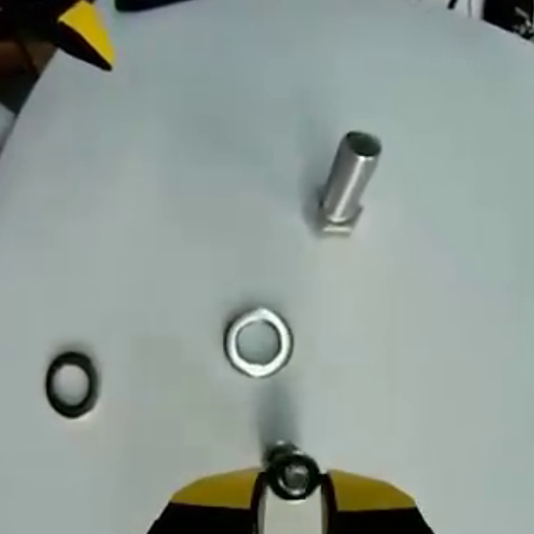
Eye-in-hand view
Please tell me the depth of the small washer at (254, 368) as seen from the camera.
About 180 mm.
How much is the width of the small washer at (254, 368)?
It measures about 34 mm.
